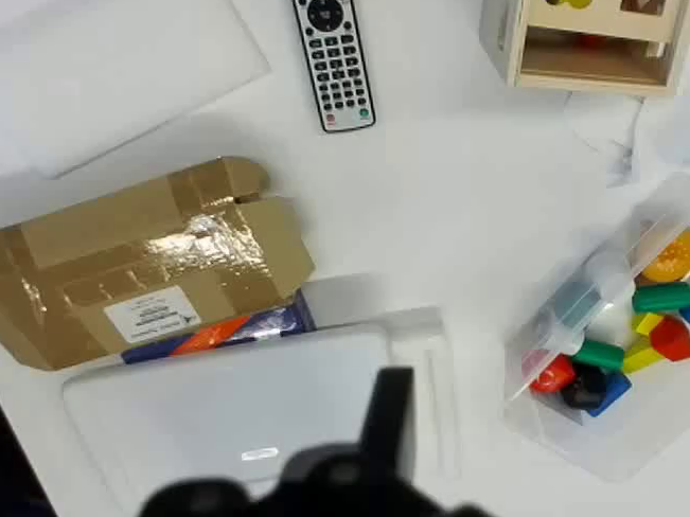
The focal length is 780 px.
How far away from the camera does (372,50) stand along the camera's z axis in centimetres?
72.4

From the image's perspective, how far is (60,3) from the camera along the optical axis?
709 millimetres

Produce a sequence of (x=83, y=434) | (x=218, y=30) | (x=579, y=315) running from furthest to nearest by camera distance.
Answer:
(x=83, y=434) > (x=579, y=315) > (x=218, y=30)

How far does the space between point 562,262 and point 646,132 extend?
0.165 m

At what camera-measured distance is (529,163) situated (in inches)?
30.62

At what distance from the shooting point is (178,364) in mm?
838

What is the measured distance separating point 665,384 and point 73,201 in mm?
675

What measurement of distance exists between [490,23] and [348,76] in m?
0.136

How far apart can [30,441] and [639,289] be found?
27.90 inches

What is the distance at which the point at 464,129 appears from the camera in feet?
2.494

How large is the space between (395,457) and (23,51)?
0.694 metres

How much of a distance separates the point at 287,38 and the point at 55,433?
0.525 metres

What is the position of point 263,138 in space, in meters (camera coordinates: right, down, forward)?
(-0.074, -0.112, 0.765)

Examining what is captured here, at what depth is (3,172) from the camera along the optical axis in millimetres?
783

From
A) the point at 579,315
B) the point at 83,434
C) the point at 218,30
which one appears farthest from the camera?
the point at 83,434

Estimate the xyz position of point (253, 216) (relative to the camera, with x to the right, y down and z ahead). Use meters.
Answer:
(-0.080, -0.037, 0.738)

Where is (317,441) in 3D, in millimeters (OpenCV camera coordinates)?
(-30, 209, 891)

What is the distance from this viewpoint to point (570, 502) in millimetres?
1022

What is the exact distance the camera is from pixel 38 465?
3.138ft

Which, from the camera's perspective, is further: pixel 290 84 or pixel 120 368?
pixel 120 368

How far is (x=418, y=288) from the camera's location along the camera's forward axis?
0.848 meters
